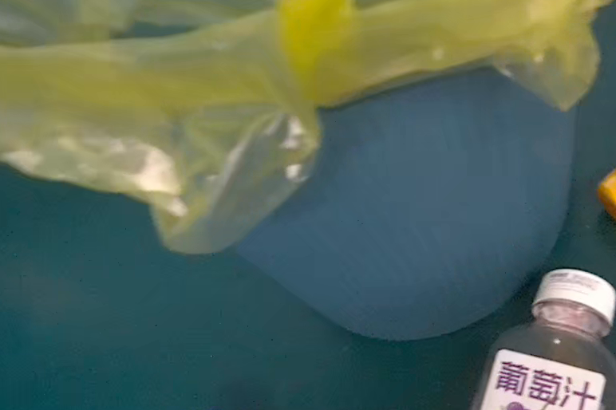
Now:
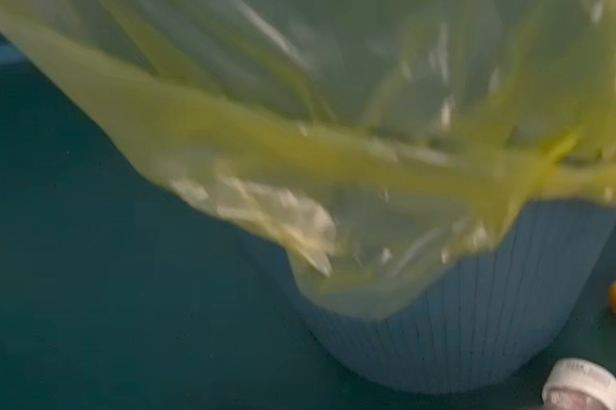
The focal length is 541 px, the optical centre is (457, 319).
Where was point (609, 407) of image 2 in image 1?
[603, 312]
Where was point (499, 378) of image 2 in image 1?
[496, 306]
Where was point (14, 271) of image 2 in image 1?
[47, 297]
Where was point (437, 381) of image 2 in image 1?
[426, 321]
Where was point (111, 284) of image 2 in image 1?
[127, 291]
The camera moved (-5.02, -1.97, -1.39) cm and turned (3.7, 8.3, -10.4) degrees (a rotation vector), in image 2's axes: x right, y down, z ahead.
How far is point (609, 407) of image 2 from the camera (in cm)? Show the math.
Match in image 1: (603, 312)
Lens distortion: small, but non-square pixels can throw off triangulation
Estimated depth ≈ 28.1 cm
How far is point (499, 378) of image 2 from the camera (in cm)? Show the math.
Match in image 1: (496, 306)
Lens distortion: small
Without the rotation = (496, 306) rotated by (-3.7, -8.3, 10.4) degrees = (416, 341)
Parallax in x = 416 - 499 = -83 px
Pixels from centre = 416 - 457 = -41 px
Depth = (focal length * move right - pixels from centre * move ahead) / parallax = (541 * (-5.02) - (-41) * (-1.39)) / (-83) = (-2715.82 - 56.99) / (-83) = -2772.81 / (-83) = 33.4 cm
